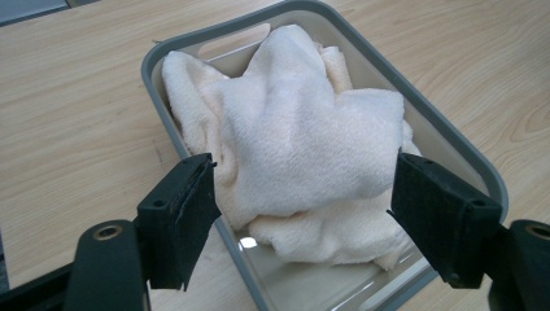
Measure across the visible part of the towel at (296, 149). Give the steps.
True span ≈ 21.5 cm
Endpoints: (270, 33), (322, 261)
Span in pixels = √((322 − 270)² + (261 − 33)²) = 234 px
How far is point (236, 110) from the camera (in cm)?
21.6
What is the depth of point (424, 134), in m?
0.238
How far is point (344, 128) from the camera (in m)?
0.180
